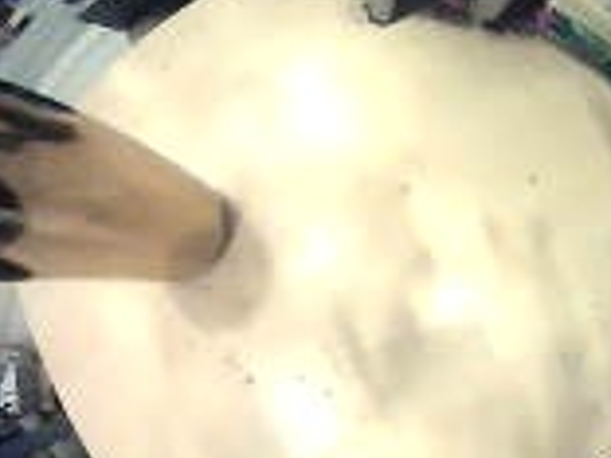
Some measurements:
What depth would a depth sensor at the camera report for the spot at (72, 385), in m? No need to be exact. 0.29 metres
Quick one: the spot at (76, 225) nearer the lens than the spot at (468, 401)? Reply YES or NO. YES
the depth at the spot at (225, 452), in m? No need to be exact. 0.23 metres
Distance to the spot at (80, 366) exceeds distance to the spot at (499, 354) by how much, in m? No need to be exact. 0.08 metres
Need depth of the spot at (303, 334) from the camera. Report lengths in m. No need to be exact. 0.25 metres
